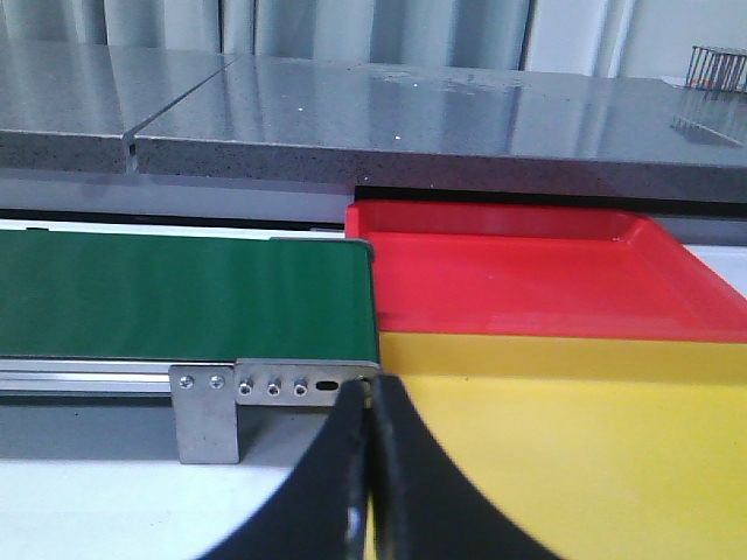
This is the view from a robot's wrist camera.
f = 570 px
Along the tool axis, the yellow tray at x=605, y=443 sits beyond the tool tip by 0.199 m.
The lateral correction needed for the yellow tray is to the right.
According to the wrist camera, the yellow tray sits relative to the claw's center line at 0.157 m down.
